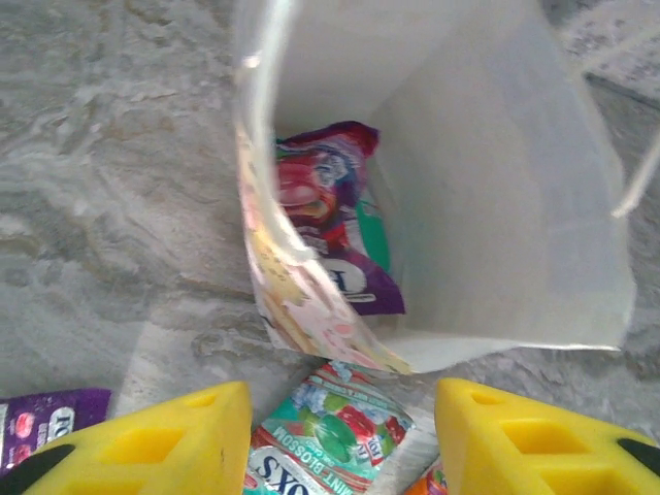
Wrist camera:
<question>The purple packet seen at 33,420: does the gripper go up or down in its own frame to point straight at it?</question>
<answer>Down</answer>
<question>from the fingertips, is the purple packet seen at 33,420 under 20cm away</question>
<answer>No</answer>
